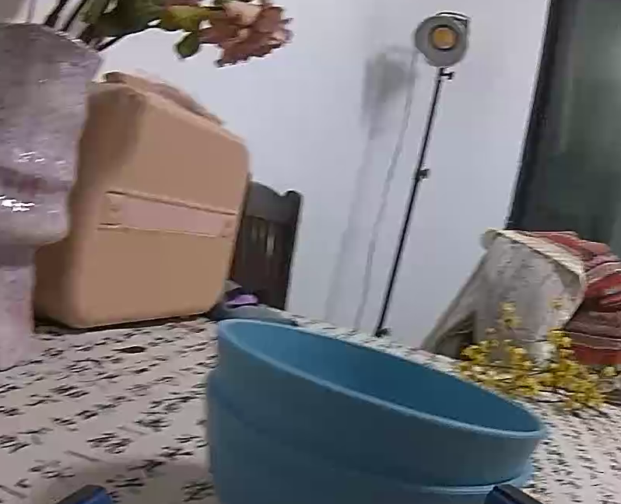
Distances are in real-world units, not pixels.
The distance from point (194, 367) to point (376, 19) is 5.9 ft.
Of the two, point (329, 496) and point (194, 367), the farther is point (194, 367).
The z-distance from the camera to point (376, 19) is 6.6 ft.
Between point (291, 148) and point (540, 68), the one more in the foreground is point (291, 148).
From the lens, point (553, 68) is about 7.5 ft away.
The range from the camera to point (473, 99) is 7.3 ft.
